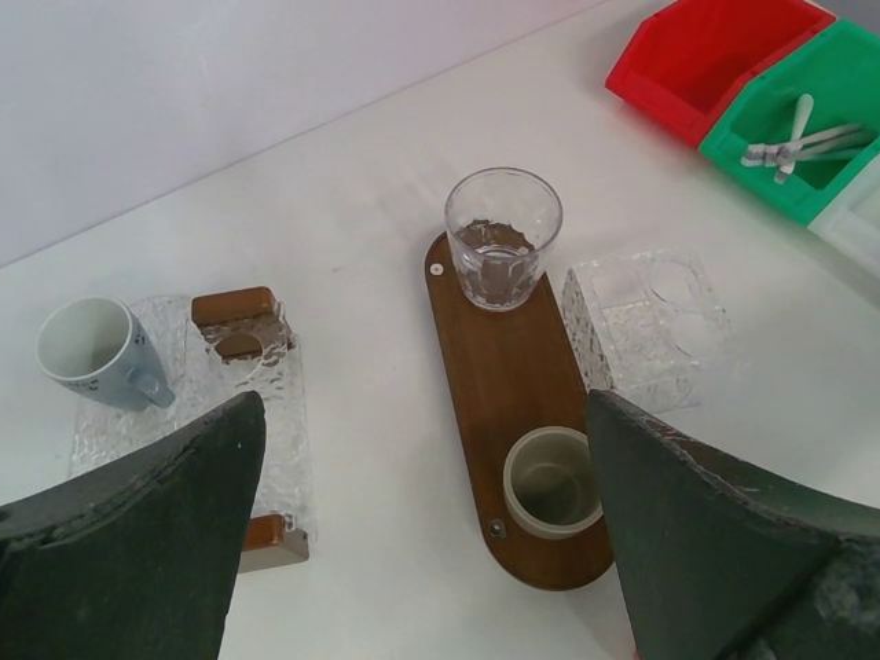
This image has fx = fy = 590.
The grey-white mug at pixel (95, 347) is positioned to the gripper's left.
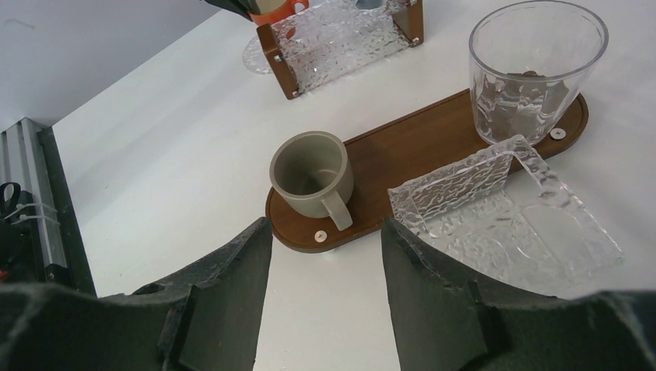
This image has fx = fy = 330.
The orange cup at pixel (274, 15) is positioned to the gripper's left.
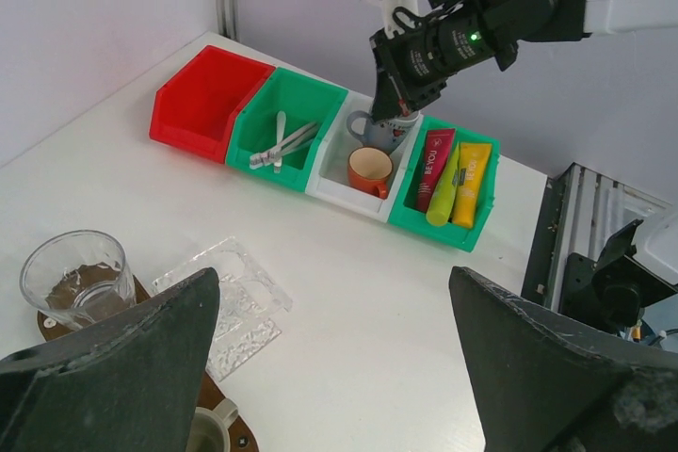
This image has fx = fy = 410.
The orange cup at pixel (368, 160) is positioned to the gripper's right.
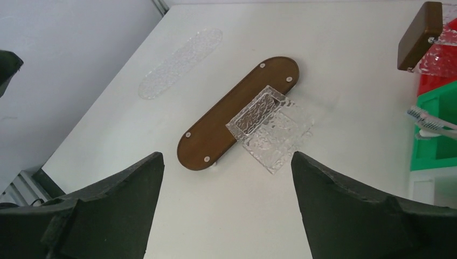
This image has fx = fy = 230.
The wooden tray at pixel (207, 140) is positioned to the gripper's left.
